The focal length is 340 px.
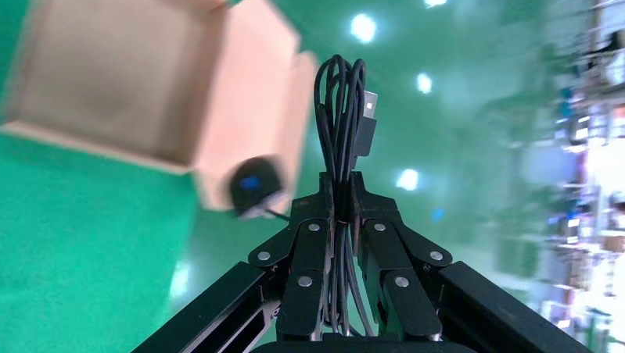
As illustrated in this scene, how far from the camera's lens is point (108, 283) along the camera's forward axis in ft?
1.301

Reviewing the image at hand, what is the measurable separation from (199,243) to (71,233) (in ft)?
0.496

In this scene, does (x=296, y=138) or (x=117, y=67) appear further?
(x=296, y=138)

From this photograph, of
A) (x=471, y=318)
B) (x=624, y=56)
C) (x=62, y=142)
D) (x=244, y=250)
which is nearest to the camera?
(x=471, y=318)

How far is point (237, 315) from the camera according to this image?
88 millimetres

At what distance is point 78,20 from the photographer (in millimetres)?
369

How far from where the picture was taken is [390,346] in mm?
65

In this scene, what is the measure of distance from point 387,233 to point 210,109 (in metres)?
0.410

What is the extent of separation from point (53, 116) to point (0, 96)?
4.2cm

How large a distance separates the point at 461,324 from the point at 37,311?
1.408ft

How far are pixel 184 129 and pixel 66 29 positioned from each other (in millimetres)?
157

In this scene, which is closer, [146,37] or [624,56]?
[146,37]

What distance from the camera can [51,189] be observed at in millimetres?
356

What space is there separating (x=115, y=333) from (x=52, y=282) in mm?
96

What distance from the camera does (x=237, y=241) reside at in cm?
52.2

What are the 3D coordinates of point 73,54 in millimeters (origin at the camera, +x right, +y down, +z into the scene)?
(-253, -130, 367)

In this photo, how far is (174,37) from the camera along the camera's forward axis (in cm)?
44.2

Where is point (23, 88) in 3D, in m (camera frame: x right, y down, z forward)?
(-0.282, -0.086, 0.339)

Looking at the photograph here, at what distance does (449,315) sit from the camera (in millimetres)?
91

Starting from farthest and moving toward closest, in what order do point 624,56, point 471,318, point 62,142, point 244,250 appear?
1. point 624,56
2. point 244,250
3. point 62,142
4. point 471,318

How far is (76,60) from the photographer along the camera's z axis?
368mm

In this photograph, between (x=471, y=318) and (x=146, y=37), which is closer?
(x=471, y=318)

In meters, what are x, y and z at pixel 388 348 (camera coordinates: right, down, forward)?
(0.015, 0.033, 0.065)
